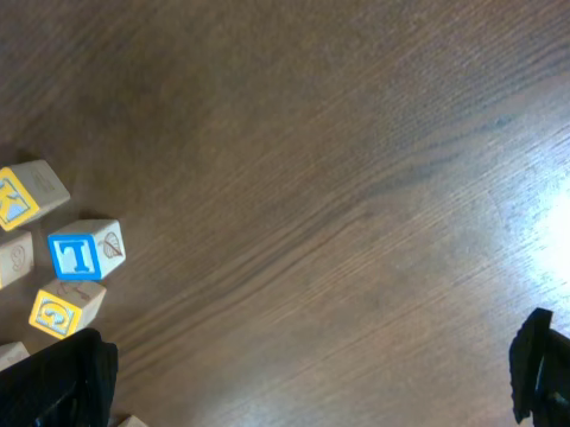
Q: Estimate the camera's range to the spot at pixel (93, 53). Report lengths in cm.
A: 23.2
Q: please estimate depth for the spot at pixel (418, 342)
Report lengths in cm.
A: 26.6
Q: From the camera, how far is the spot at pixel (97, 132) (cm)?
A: 24.5
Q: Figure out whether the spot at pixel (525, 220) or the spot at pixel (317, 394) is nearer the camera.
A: spot at pixel (525, 220)
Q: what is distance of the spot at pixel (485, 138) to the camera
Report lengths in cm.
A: 22.3
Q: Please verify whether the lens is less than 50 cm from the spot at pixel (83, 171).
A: Yes
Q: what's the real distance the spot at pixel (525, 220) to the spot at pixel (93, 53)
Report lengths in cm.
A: 28.2
